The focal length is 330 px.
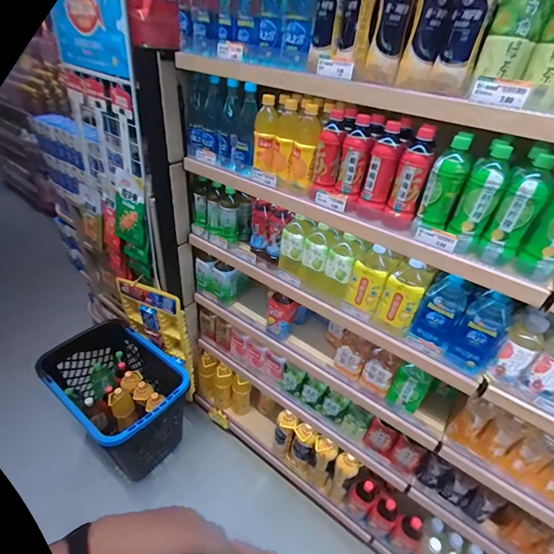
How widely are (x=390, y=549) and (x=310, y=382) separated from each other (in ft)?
2.31

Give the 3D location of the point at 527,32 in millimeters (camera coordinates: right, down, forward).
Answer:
(387, -378, 515)

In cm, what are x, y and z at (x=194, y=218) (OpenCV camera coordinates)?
(-29.2, -20.5, 117.4)

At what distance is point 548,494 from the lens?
0.83 meters

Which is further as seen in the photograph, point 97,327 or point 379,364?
point 97,327

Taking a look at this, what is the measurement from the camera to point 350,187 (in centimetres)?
78.9

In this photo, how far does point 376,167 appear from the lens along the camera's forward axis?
0.74 metres

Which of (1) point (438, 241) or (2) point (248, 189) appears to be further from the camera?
(2) point (248, 189)

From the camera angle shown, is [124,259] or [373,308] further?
[124,259]

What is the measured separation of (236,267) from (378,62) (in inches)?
29.35

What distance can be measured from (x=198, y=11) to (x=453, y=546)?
1.86 metres

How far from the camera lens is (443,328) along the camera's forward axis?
0.79m

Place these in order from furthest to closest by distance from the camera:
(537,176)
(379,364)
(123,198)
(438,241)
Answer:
(123,198) > (379,364) > (438,241) > (537,176)

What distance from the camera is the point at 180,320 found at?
135.3 cm

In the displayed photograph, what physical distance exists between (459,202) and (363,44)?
14.35 inches

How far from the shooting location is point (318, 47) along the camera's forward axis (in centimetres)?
70.1

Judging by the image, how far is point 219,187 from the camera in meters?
1.08

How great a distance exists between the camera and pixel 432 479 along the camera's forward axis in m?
1.06

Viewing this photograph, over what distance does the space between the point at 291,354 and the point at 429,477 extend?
582 mm

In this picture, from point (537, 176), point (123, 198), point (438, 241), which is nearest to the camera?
point (537, 176)

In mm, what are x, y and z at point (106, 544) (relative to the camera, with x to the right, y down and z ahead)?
(-203, 317, 395)

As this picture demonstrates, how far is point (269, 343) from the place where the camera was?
4.051 ft

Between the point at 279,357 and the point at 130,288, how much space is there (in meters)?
0.66
